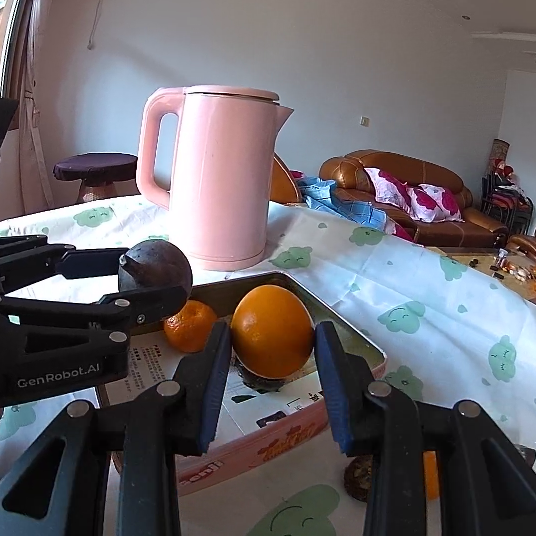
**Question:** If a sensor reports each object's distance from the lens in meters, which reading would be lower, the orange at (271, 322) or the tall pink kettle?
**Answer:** the orange

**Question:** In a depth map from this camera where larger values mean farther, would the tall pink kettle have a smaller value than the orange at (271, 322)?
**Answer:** no

